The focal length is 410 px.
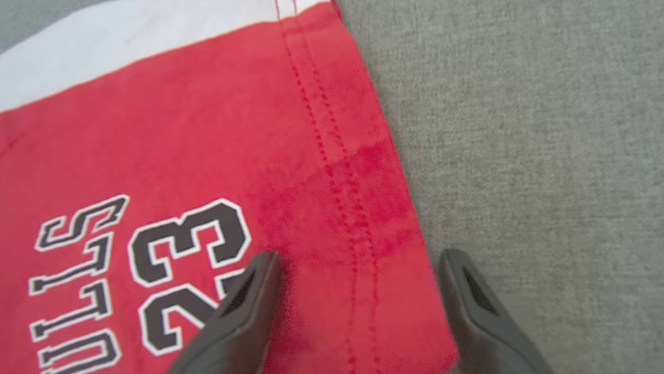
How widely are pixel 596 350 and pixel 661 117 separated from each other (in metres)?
0.058

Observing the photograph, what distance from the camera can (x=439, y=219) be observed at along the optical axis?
0.099m

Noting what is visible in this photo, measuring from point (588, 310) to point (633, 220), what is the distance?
2.3 centimetres

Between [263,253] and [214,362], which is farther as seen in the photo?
[263,253]

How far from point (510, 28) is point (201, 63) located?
0.298 feet

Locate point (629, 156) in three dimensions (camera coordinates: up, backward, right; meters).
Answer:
(0.008, -0.090, 0.071)

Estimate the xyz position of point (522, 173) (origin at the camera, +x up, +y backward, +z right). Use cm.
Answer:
(0.4, -9.7, 4.7)

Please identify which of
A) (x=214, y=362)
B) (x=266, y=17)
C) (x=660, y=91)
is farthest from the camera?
(x=266, y=17)

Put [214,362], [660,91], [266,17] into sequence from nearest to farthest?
1. [214,362]
2. [660,91]
3. [266,17]

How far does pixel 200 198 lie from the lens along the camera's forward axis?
4.33 inches

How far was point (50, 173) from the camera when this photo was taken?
129 mm

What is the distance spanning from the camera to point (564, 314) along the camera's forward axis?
8.3 cm

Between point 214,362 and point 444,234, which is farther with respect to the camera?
point 444,234

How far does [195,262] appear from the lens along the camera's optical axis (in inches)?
4.06

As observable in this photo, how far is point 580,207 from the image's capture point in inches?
3.52

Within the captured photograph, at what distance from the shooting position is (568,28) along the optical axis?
0.351 ft

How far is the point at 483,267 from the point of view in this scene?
9.2 cm

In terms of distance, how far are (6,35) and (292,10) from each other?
157mm

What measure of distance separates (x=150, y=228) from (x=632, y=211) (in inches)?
4.68

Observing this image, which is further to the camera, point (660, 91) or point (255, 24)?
point (255, 24)

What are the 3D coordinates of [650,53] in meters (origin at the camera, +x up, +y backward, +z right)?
(0.035, -0.097, 0.081)

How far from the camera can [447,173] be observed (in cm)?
10.3

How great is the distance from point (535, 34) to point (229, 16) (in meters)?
0.090
